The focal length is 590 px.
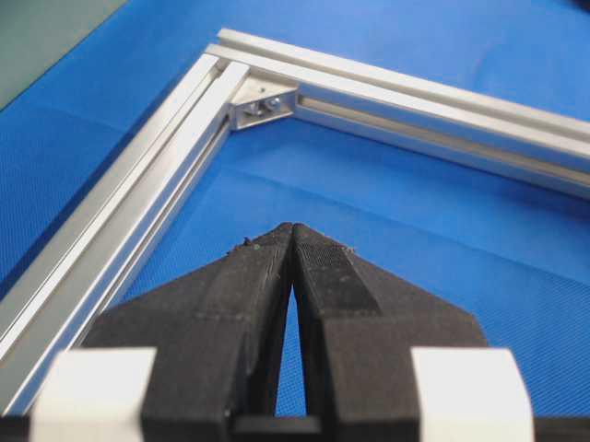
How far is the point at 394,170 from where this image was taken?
1.077 ft

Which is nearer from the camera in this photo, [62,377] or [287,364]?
[62,377]

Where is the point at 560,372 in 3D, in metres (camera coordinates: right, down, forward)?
(0.119, 0.067, 0.252)

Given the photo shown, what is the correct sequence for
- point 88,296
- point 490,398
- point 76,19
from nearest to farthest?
1. point 490,398
2. point 88,296
3. point 76,19

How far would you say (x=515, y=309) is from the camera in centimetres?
27.2

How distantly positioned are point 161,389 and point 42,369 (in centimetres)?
17.6

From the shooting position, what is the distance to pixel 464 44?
421 millimetres

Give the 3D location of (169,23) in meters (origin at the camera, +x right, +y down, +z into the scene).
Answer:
(-0.081, -0.137, 0.413)

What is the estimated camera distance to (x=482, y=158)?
32.5 centimetres

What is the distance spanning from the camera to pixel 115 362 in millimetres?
68

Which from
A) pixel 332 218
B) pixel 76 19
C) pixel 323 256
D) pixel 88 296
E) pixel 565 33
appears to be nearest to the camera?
pixel 323 256

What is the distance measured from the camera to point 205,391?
6.3 cm

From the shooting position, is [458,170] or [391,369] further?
[458,170]

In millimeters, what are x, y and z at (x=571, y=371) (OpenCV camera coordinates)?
(124, 67, 252)

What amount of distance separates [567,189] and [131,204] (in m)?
0.232

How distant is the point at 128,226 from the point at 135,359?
0.669 ft

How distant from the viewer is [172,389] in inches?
2.51

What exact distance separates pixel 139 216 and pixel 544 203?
0.703 feet

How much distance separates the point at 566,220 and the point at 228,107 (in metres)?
0.194

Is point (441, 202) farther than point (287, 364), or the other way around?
point (441, 202)

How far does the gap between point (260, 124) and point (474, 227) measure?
5.31 inches

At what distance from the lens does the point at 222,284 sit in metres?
0.091

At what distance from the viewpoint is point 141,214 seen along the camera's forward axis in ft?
0.884
